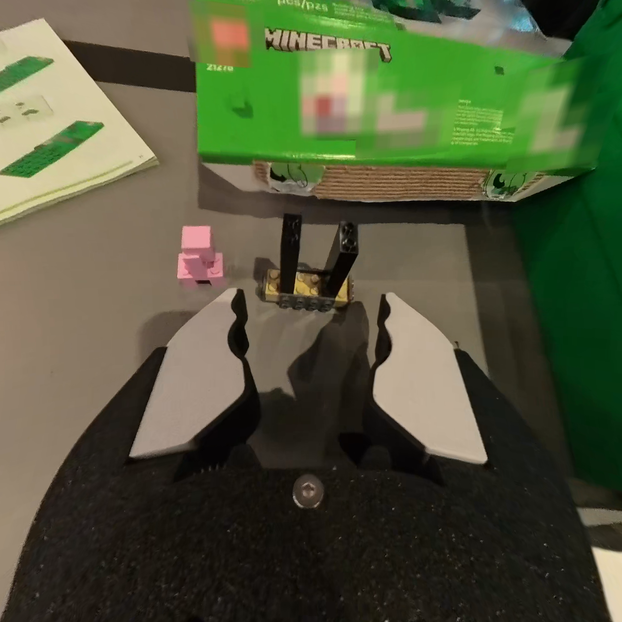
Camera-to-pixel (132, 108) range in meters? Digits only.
0.200
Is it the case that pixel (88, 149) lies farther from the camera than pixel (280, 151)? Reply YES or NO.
YES
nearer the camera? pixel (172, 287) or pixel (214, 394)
pixel (214, 394)
